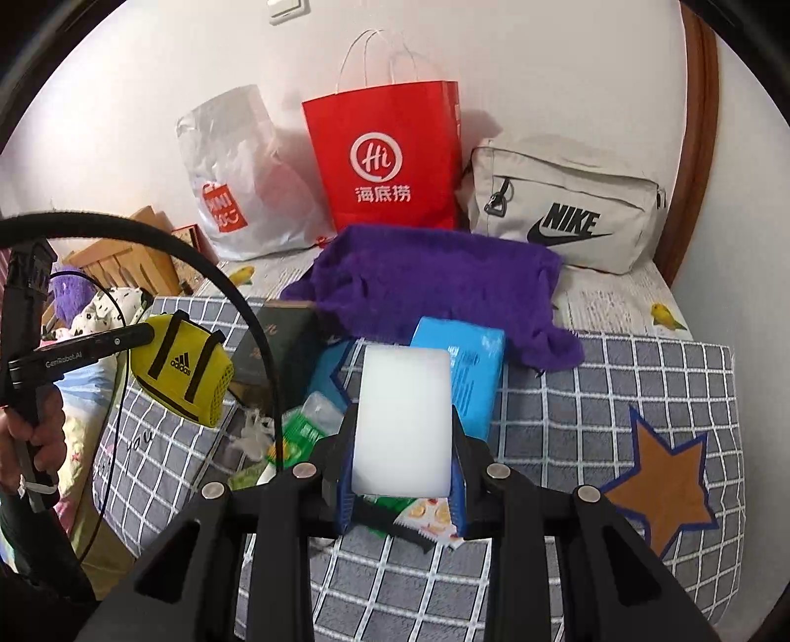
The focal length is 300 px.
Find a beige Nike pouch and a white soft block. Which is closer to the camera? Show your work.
Beige Nike pouch: pixel (567, 217), depth ≈ 38.4 cm
White soft block: pixel (404, 420), depth ≈ 9.2 cm
Comparison: 9.2 < 38.4
Closer: white soft block
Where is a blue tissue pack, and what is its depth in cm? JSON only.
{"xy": [469, 375], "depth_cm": 25.3}
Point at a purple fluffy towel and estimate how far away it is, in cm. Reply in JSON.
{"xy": [435, 286], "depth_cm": 41.9}
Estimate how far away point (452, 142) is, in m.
0.39
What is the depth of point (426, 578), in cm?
19.2
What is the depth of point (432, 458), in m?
0.09
